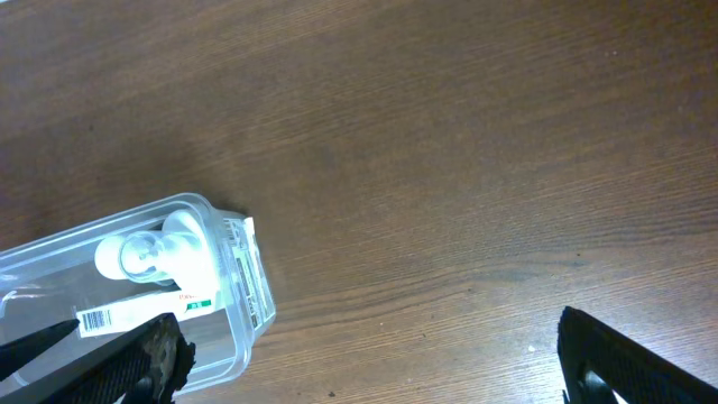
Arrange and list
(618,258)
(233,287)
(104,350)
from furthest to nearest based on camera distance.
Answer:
(618,258) > (233,287) > (104,350)

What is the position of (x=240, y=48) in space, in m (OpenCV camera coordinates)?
(-0.115, -0.152, 0.362)

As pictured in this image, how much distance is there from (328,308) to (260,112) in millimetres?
198

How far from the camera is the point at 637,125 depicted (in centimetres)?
31.6

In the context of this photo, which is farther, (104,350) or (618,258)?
(618,258)

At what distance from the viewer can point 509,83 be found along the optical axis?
1.084ft

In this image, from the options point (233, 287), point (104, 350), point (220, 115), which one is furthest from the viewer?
point (220, 115)

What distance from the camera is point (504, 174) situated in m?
0.327

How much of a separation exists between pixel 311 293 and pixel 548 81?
0.954 ft

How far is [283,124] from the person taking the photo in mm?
353

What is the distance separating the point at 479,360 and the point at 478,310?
4.4 cm

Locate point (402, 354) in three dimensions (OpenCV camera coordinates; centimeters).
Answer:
(4.2, 13.9, 32.9)

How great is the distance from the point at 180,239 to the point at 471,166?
0.247m

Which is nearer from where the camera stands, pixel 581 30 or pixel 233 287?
pixel 233 287

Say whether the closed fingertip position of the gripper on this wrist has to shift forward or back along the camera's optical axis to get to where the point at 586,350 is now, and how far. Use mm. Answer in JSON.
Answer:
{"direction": "back", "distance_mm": 18}

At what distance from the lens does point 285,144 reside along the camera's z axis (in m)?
0.351

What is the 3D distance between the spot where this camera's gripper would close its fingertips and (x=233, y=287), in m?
0.193

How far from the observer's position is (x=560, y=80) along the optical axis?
1.068ft

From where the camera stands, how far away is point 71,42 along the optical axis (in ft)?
1.266

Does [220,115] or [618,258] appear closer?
[618,258]

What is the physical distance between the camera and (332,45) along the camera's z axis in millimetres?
352

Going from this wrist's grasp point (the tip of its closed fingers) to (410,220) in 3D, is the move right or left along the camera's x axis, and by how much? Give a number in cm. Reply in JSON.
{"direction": "right", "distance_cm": 5.0}

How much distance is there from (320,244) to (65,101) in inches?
12.32

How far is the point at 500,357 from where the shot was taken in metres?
0.319

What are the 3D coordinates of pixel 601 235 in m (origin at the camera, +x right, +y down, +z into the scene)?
(0.214, 0.030, 0.314)

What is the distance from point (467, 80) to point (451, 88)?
16mm

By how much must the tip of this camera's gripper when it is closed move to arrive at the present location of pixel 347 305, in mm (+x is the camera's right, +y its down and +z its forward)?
(-8, 62, 242)
